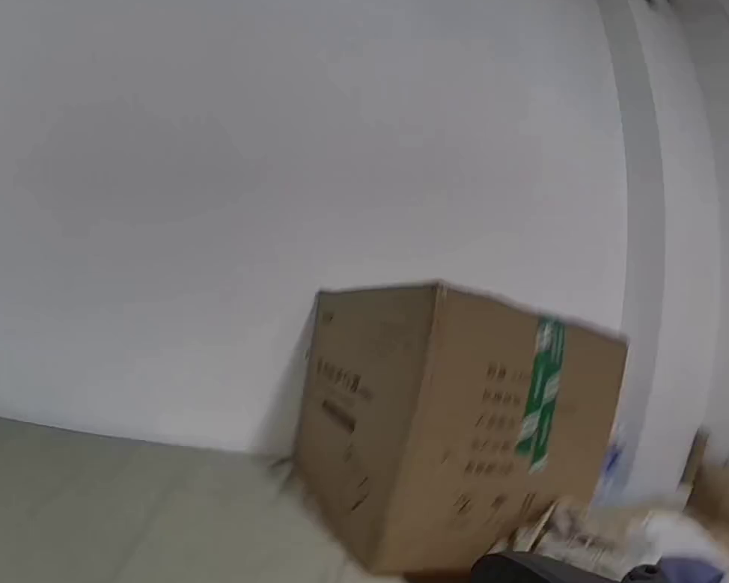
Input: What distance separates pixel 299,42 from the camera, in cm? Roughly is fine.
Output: 121 cm.
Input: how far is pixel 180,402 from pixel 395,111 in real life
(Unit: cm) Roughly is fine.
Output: 111 cm.
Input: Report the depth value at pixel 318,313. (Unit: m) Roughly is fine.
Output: 1.20 m.
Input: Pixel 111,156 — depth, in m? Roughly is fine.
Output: 0.99 m.
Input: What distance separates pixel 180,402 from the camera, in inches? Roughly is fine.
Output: 41 in.
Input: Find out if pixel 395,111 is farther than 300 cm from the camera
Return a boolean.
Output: False
